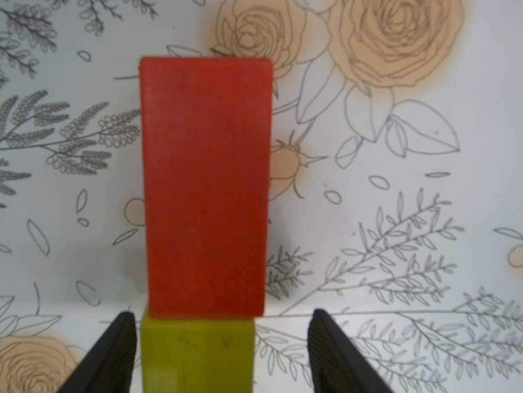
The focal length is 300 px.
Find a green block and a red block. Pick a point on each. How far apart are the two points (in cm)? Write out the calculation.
Green block: at (196, 354), depth: about 7.8 cm
Red block: at (208, 275), depth: about 7.4 cm
Gap across the image: about 2.0 cm
Depth gap = 7.8 - 7.4 = 0.4 cm
Straight-line distance = sqrt(gap across the image^2 + depth gap^2) = sqrt(2.0^2 + 0.4^2) = 2.0 cm
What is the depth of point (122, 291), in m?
0.107
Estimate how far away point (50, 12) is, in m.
0.090
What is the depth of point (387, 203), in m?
0.101
